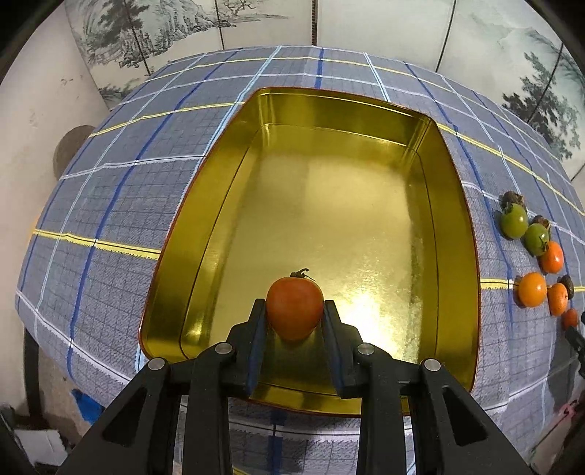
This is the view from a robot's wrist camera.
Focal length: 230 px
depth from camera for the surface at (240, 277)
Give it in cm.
14.9cm.

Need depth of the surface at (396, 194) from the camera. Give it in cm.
17.8cm.

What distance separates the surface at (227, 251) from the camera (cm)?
15.7cm.

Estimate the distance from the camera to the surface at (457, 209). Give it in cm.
12.6cm.

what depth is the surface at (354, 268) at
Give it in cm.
15.2cm.

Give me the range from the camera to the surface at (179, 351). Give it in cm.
11.9cm.

